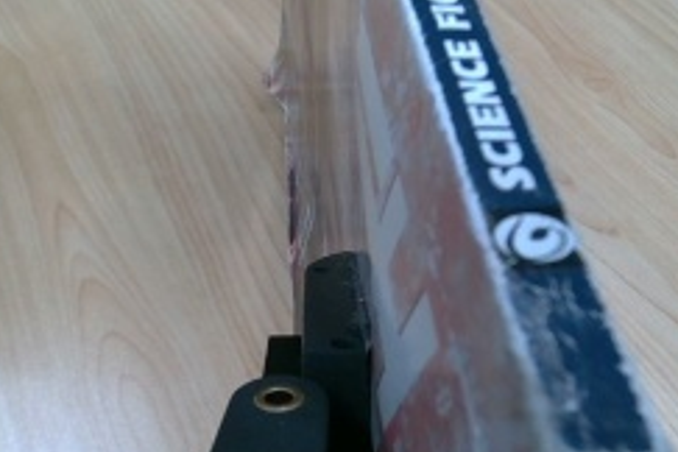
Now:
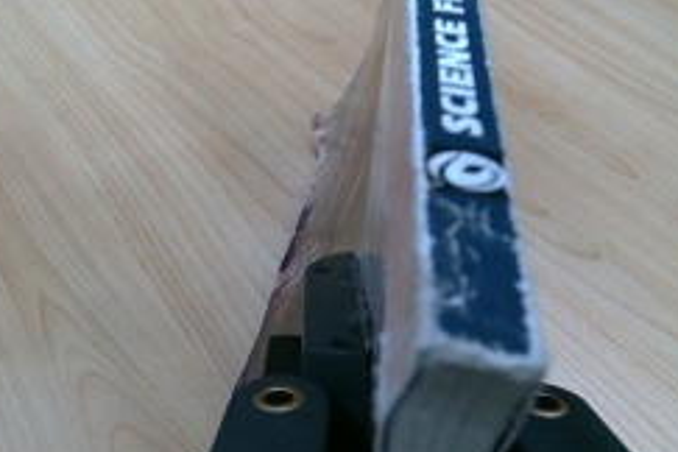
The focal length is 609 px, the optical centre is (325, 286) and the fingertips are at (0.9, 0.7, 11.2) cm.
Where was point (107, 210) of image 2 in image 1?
[132, 127]
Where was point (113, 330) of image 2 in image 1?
[119, 242]
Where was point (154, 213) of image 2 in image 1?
[176, 135]
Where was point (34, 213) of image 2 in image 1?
[63, 122]
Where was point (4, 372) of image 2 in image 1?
[13, 269]
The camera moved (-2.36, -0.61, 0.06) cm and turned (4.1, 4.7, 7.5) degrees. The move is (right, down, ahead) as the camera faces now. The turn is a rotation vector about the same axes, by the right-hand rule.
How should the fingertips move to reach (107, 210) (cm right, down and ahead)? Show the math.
Same point in image 1: (132, 127)
Lens distortion: small
With the camera's turn undone = (132, 127) rotated by (-4.1, -4.7, -7.5) degrees = (62, 199)
Shift in x = 62 - 107 = -45 px
Pixels from centre = 62 - 325 = -263 px
Depth = (focal length · move right - pixels from centre · move ahead) / shift = (609 · (-2.36) - (-263) · 0.06) / (-45) = (-1437.24 - (-15.78)) / (-45) = -1421.46 / (-45) = 31.6 cm
Right of the camera = (x - centre x) · depth / focal length = (107 - 325) · 31.6 / 609 = -11.3 cm
Down from the camera = (y - centre y) · depth / focal length = (210 - 286) · 31.6 / 609 = -3.9 cm
From the fingertips = (right, down, depth) - fingertips = (-11.3, -3.9, 31.6) - (0.9, 0.7, 11.2) = (-12.2, -4.6, 20.4) cm
Would closing now pinch that exact spot? no
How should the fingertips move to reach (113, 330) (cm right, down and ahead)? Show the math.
Same point in image 1: (119, 242)
Lens distortion: small
With the camera's turn undone = (119, 242) rotated by (-4.1, -4.7, -7.5) degrees = (61, 316)
Shift in x = 61 - 113 = -52 px
Pixels from centre = 61 - 325 = -264 px
Depth = (focal length · move right - pixels from centre · move ahead) / shift = (609 · (-2.36) - (-264) · 0.06) / (-52) = (-1437.24 - (-15.84)) / (-52) = -1421.4 / (-52) = 27.3 cm
Right of the camera = (x - centre x) · depth / focal length = (113 - 325) · 27.3 / 609 = -9.5 cm
Down from the camera = (y - centre y) · depth / focal length = (330 - 286) · 27.3 / 609 = 2.0 cm
From the fingertips = (right, down, depth) - fingertips = (-9.5, 2.0, 27.3) - (0.9, 0.7, 11.2) = (-10.4, 1.3, 16.1) cm
Would closing now pinch that exact spot? no
